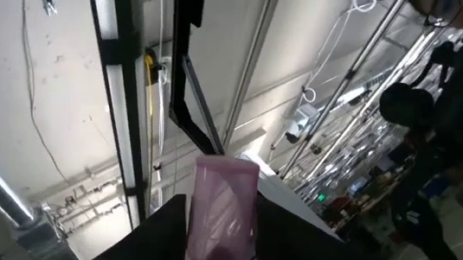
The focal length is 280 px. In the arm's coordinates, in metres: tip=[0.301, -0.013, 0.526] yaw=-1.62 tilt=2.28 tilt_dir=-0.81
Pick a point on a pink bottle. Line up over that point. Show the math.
Pink bottle: at (220, 226)
Where the gripper would land: (251, 239)
Offset right in the picture ≈ -0.009 m
Offset up in the picture ≈ -0.008 m (measured parallel to the ground, though from here the point appears above the landing spot)
Picture right, in the arm's axes = (cos(yaw), sin(yaw)) = (cos(-1.62), sin(-1.62)) = (-0.049, -0.999)
Picture up, in the arm's axes = (-sin(yaw), cos(yaw)) = (0.999, -0.049)
Move = offset right · picture right + offset up · picture up = -0.009 · (-0.049, -0.999) + (-0.008) · (0.999, -0.049) = (-0.008, 0.009) m
Goal = tip + move = (0.301, -0.013) + (-0.008, 0.009) = (0.293, -0.004) m
Length of the move = √((-0.008)² + 0.009²) = 0.012 m
Lined up to begin with (within 0.02 m)? 0.012 < 0.02, so yes
